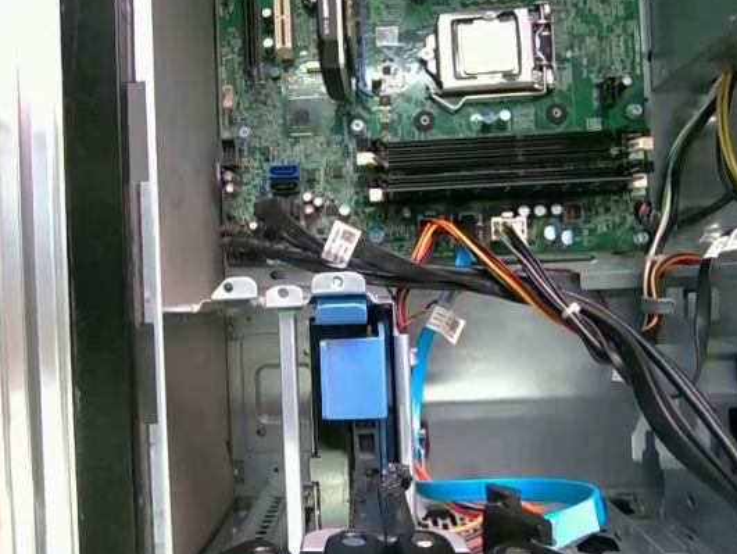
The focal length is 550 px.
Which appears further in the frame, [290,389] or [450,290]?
[450,290]

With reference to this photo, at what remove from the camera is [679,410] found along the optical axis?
0.719ft

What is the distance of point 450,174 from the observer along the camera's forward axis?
310 mm

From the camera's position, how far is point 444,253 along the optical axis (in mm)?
316

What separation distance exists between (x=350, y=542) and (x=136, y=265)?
0.345ft

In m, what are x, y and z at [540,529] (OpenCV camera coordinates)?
(0.041, 0.061, 0.132)

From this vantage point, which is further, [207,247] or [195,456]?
[207,247]

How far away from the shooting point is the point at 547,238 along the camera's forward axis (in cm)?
31.0

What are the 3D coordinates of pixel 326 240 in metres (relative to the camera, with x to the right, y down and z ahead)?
(-0.019, -0.017, 0.255)

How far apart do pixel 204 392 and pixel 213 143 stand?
0.139 metres

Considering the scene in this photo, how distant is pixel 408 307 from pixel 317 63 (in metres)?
0.152

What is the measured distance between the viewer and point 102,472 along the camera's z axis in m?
0.161

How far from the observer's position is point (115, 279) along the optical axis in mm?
163

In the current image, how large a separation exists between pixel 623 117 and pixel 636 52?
0.127 ft

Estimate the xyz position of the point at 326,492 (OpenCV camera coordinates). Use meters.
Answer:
(-0.014, 0.072, 0.182)

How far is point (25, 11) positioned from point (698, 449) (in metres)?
0.442

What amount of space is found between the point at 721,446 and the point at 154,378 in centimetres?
21.2

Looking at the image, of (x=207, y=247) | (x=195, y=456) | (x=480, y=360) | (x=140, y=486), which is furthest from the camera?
(x=480, y=360)

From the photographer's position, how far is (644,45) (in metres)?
0.325

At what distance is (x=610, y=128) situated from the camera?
0.317 m

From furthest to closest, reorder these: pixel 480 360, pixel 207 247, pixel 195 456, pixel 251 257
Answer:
pixel 480 360 > pixel 251 257 > pixel 207 247 > pixel 195 456

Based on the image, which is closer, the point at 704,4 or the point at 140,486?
the point at 140,486

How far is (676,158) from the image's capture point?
0.311m
